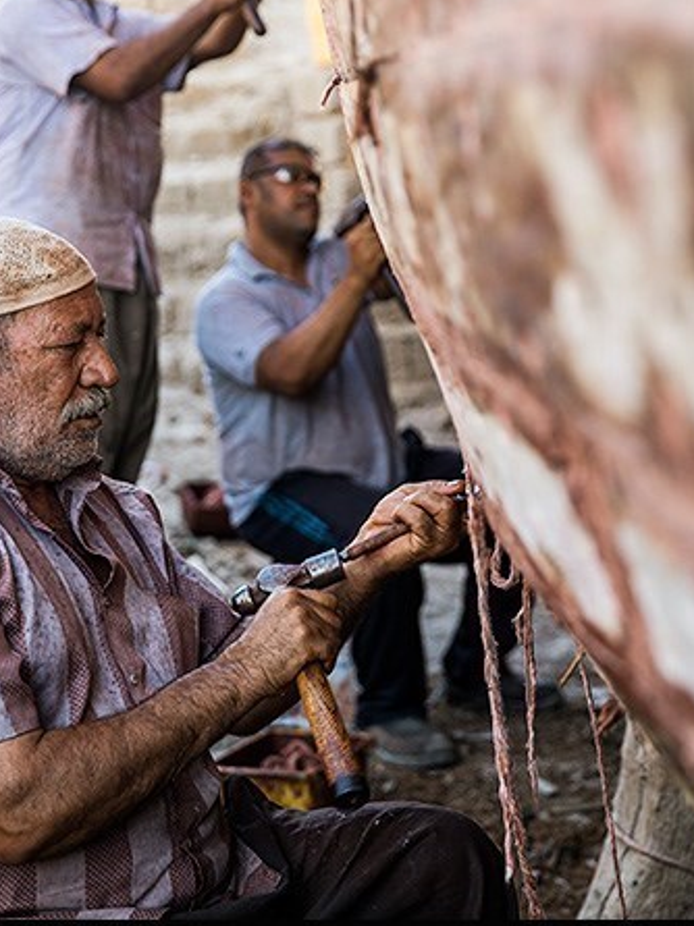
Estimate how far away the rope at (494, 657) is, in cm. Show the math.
Edge pixels: (480, 501), (525, 916)
Real span ≈ 36.8 cm
Span in pixels = √((525 − 480)² + (916 − 501)²) = 417 px
Focal length ≈ 1570 px
Depth = focal length × real span / span in pixels = 1570 × 36.8 / 417 = 138.6 cm
